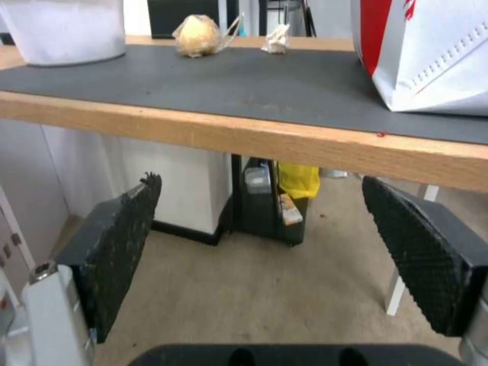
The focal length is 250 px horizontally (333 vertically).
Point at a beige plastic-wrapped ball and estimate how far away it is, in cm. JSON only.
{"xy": [198, 34], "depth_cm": 50.0}
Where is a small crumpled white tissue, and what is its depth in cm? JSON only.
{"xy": [275, 40], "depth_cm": 52.4}
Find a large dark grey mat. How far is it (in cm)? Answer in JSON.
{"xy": [244, 86], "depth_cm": 34.2}
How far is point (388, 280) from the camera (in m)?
1.09
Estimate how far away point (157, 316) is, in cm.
101.9
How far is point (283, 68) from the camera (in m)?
0.42
